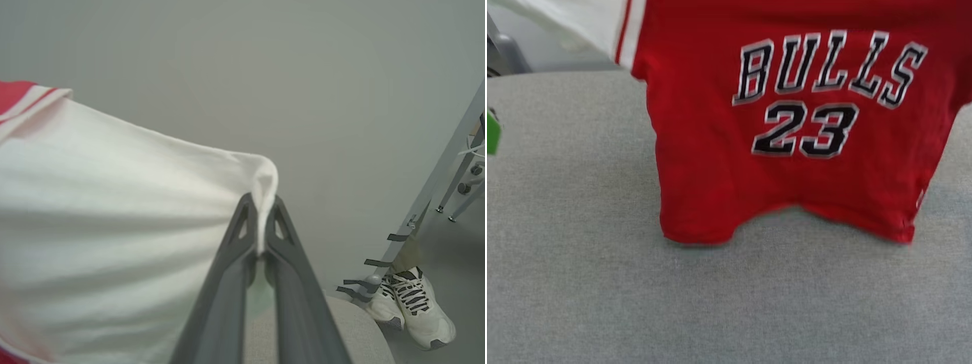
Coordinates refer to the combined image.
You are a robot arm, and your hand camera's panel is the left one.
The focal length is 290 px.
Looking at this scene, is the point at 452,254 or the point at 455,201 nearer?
the point at 452,254

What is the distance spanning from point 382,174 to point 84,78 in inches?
22.80

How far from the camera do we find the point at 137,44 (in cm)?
46.1

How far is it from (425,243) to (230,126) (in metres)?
1.18

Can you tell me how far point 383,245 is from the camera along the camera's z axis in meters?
0.65

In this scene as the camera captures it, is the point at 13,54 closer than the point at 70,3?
No

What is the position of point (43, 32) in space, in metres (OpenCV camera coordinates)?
(-0.331, -0.250, 0.466)

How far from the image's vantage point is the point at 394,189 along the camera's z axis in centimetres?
56.2

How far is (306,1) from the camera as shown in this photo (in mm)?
398

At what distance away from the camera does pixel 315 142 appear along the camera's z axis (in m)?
0.52

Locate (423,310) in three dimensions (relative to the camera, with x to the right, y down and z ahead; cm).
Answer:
(47.9, 34.1, 73.7)

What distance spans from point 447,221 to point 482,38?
1.31m

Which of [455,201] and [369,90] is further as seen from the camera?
[455,201]

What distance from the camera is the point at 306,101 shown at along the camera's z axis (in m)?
0.48

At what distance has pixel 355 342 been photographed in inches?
17.58

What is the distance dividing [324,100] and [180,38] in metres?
0.26

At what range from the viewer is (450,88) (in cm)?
43.9
